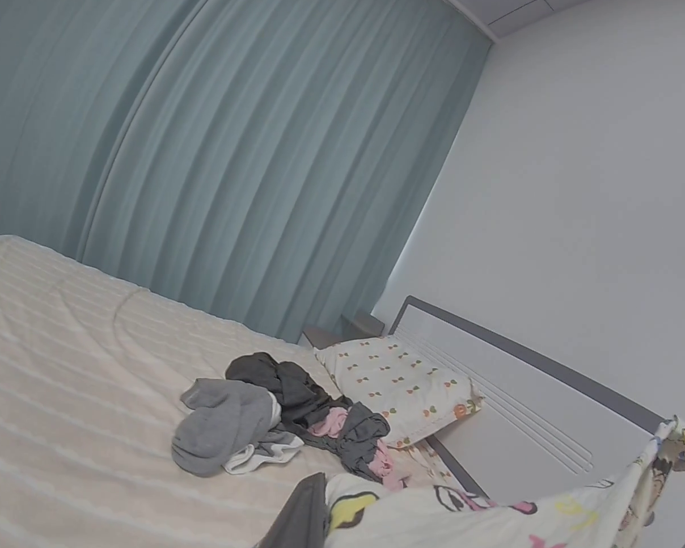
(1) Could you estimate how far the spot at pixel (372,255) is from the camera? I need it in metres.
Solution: 1.842 m
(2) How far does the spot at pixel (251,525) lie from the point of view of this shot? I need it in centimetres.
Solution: 33.3 cm
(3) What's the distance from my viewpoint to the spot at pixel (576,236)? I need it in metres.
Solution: 0.825 m
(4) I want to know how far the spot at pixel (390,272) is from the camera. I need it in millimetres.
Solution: 1861 mm
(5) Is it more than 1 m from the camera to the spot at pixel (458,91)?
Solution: Yes
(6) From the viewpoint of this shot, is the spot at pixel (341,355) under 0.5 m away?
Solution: No
